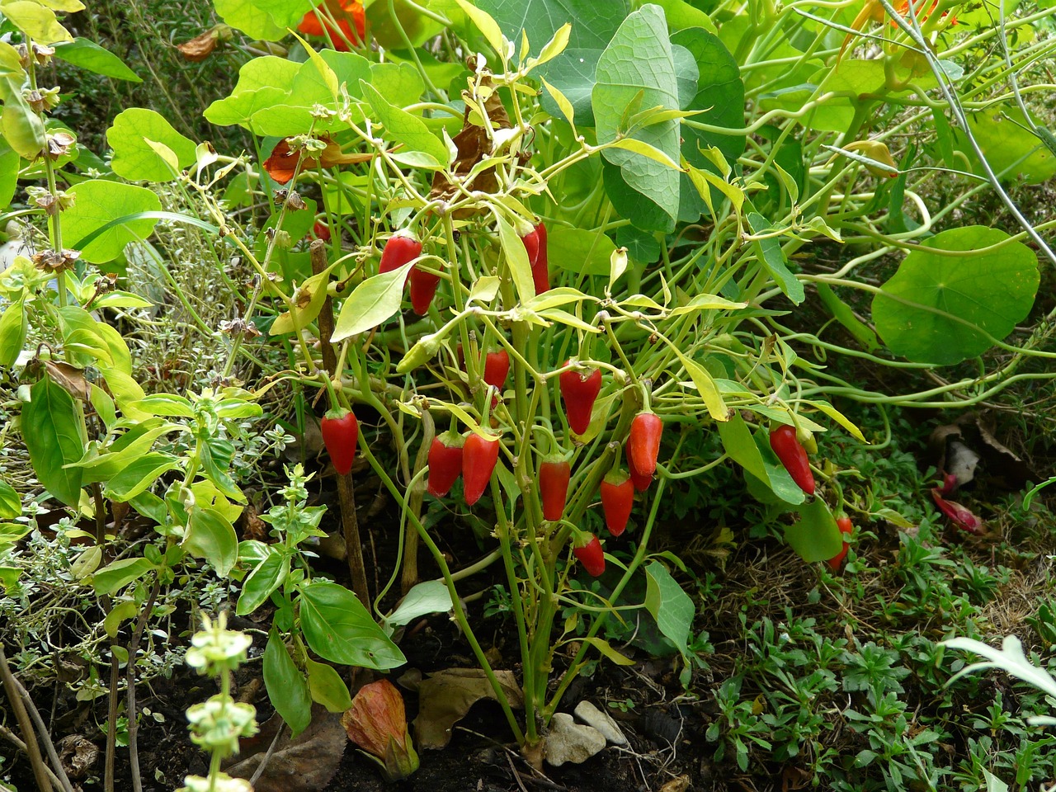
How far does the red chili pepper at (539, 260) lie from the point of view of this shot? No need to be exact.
454 mm
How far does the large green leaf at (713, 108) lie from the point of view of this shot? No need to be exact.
558 mm
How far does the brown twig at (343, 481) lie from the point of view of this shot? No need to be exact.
523 mm
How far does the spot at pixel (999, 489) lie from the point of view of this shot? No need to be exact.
750 mm
